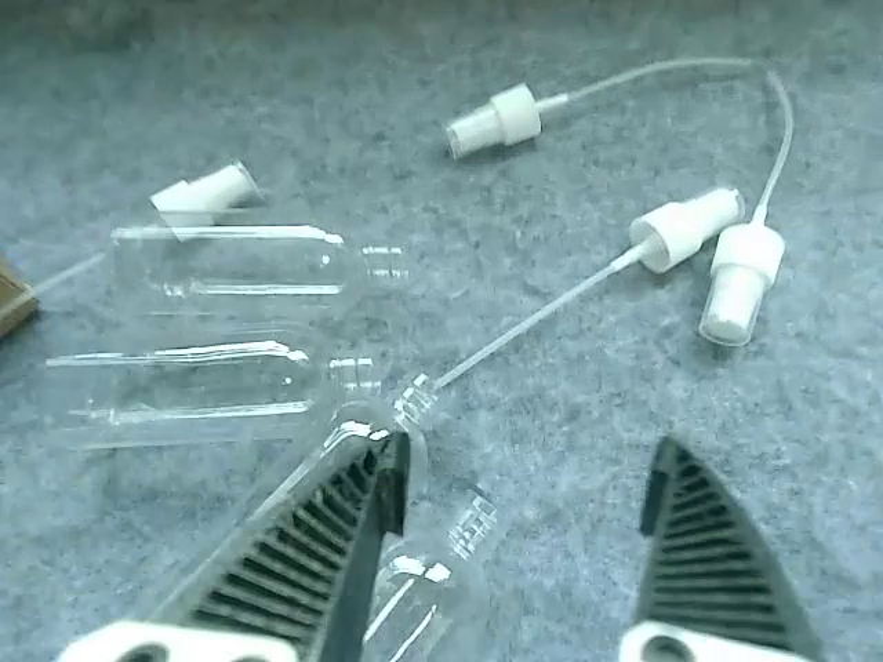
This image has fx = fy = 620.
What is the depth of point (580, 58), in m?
0.304
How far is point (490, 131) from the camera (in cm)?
27.1
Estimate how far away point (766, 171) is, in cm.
26.2
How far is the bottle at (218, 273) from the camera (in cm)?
27.4
